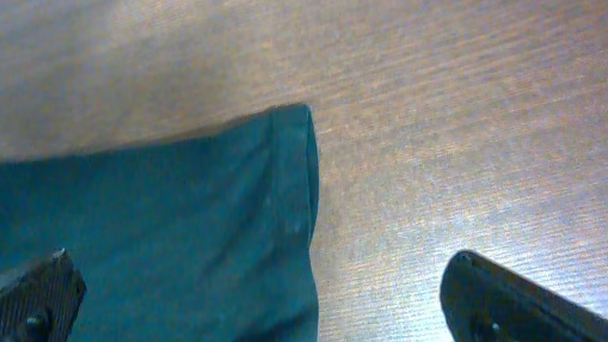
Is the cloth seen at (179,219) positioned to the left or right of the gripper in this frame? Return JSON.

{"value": "left"}

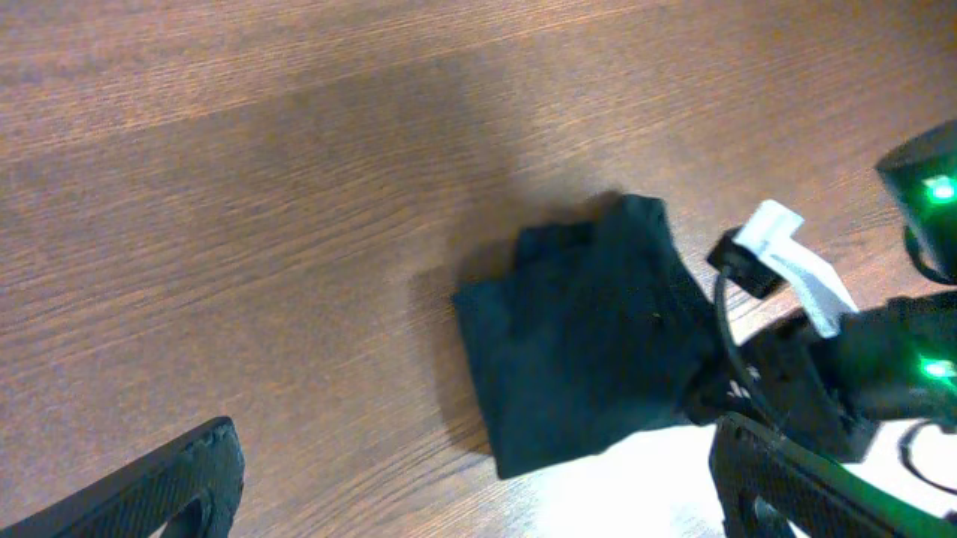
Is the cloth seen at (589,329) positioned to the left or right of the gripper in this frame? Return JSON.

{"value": "right"}

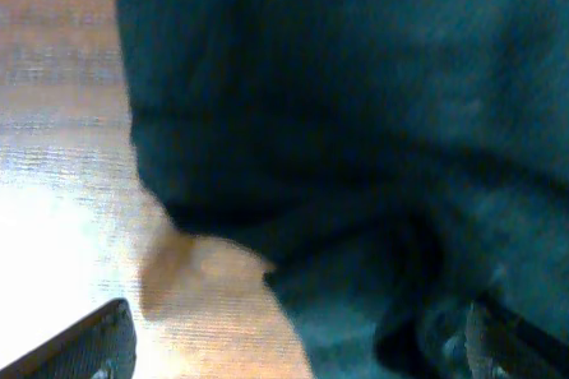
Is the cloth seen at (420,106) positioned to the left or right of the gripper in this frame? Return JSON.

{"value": "right"}

